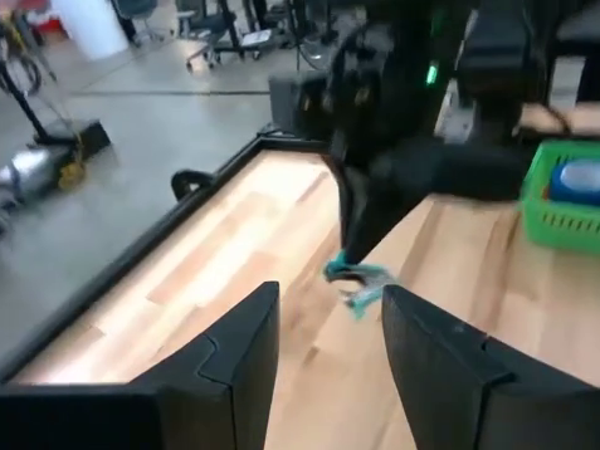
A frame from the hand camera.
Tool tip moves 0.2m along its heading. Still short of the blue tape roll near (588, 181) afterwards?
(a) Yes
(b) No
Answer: a
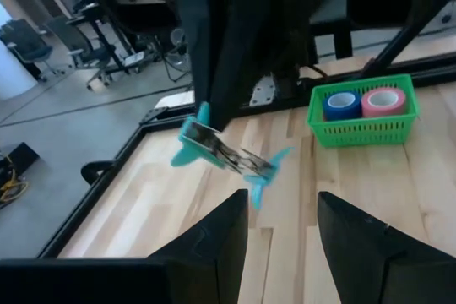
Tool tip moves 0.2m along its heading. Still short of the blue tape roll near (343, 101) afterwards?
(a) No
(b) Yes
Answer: b
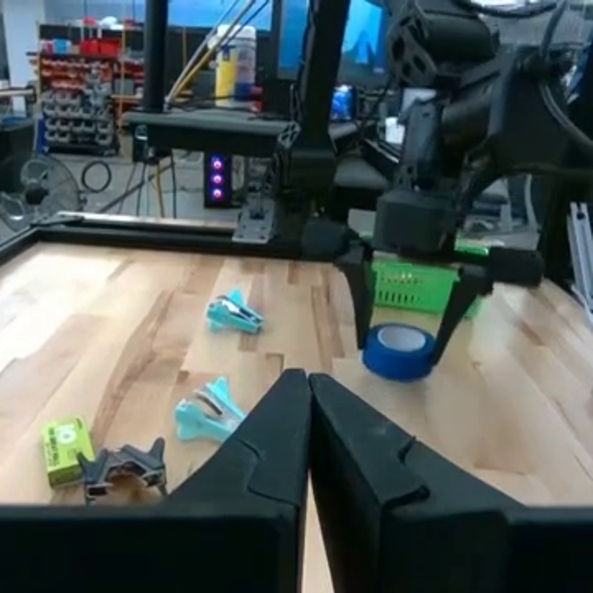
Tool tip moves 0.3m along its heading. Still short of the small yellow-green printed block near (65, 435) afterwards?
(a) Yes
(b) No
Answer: b
